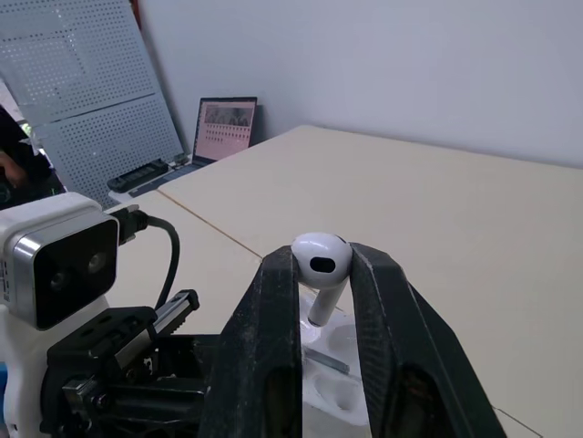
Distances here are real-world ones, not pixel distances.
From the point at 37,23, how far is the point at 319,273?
1366 millimetres

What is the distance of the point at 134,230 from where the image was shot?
0.596ft

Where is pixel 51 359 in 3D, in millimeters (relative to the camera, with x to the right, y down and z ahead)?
(-93, 53, 134)

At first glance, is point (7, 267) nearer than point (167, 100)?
Yes

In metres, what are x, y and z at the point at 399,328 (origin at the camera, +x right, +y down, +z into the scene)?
(0.019, 0.020, 0.065)

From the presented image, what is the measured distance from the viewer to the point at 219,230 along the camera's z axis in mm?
526

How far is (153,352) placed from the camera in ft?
0.51

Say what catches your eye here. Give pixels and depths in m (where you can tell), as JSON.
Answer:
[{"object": "held bud", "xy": [321, 258], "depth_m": 0.094}, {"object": "grey pegboard", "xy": [91, 82]}]

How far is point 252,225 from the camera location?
0.52 metres

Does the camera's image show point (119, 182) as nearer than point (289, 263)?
No

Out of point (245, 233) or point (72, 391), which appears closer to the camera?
point (72, 391)

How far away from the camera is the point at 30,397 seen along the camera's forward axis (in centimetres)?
13.3

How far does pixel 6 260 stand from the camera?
121 mm

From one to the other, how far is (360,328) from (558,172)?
1.736ft

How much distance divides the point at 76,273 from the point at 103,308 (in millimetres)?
34

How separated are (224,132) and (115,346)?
949 millimetres

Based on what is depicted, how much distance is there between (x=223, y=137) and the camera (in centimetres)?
103.0

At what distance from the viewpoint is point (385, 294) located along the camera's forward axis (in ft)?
0.24
